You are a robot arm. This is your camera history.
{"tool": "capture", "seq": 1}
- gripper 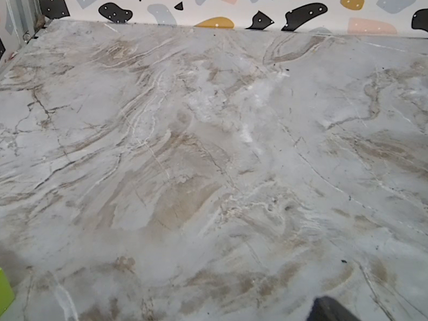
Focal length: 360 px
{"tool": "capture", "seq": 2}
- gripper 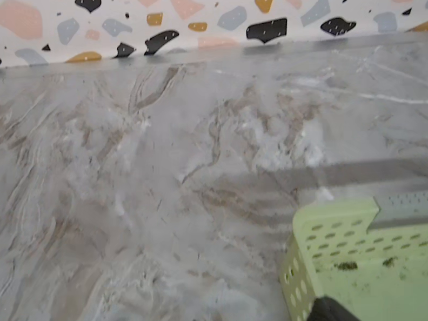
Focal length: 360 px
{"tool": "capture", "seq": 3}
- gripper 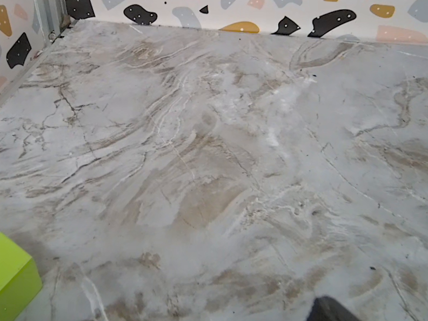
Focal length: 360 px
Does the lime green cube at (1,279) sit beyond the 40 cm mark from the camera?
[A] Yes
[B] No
[B] No
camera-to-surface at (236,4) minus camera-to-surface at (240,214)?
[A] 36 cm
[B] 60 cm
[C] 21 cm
[C] 21 cm
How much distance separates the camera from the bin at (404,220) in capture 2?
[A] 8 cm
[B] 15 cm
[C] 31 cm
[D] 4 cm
[C] 31 cm
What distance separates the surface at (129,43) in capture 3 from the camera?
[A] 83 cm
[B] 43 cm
[B] 43 cm
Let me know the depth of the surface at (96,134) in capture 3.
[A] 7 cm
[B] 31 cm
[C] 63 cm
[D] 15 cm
[B] 31 cm
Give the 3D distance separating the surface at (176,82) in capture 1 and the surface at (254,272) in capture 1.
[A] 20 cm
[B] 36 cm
[A] 20 cm
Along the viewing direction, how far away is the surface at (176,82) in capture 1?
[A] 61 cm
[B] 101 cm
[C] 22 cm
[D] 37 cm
[D] 37 cm
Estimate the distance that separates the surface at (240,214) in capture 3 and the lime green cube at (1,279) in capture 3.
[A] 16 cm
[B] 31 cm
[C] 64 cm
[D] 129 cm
[A] 16 cm
